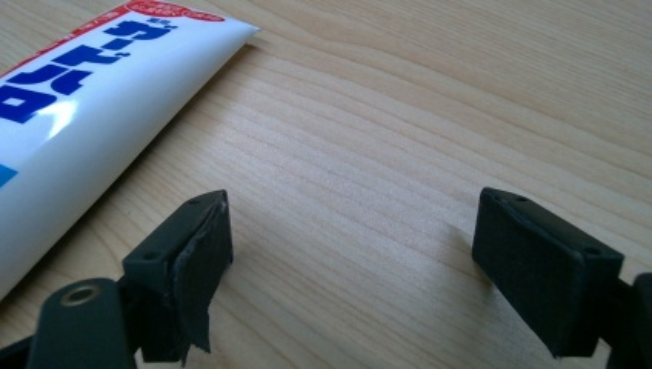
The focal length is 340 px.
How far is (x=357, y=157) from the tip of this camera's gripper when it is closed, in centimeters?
1.8

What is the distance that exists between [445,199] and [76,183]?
112 millimetres

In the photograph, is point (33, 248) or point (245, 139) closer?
point (33, 248)

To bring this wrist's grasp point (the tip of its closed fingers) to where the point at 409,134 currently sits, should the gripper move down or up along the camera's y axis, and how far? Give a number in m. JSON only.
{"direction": "up", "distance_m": 0.025}

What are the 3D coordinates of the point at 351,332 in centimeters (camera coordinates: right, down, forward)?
(0.7, 4.2, 9.4)

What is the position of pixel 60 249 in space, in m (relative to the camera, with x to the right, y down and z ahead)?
(-0.083, 0.021, 0.104)

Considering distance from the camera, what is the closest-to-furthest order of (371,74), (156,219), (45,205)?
(45,205)
(156,219)
(371,74)

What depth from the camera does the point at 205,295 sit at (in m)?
0.071

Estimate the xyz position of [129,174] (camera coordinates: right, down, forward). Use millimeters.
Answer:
(-69, -3, 117)

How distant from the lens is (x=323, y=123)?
12.7cm

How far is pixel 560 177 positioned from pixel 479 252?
46mm

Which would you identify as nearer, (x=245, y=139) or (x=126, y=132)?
(x=126, y=132)

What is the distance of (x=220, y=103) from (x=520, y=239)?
11.1 cm

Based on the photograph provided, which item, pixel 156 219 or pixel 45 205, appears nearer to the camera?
pixel 45 205

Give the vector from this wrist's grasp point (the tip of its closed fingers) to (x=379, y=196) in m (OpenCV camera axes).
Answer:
(0.009, -0.003, 0.001)

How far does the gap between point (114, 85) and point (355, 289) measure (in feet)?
0.312

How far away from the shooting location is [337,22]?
0.505 feet

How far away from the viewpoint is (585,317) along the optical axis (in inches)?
2.38

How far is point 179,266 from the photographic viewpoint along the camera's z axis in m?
0.061

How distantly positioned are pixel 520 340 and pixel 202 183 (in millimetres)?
109

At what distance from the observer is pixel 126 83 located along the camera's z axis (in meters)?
0.102

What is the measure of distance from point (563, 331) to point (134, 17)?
0.160 m

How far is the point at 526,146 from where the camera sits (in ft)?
0.404

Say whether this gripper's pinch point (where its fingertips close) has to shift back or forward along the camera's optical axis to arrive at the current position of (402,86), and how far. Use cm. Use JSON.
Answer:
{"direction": "forward", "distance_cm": 2.4}

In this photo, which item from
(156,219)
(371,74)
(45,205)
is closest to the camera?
(45,205)

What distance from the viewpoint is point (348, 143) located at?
4.85 inches

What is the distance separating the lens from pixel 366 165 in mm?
119
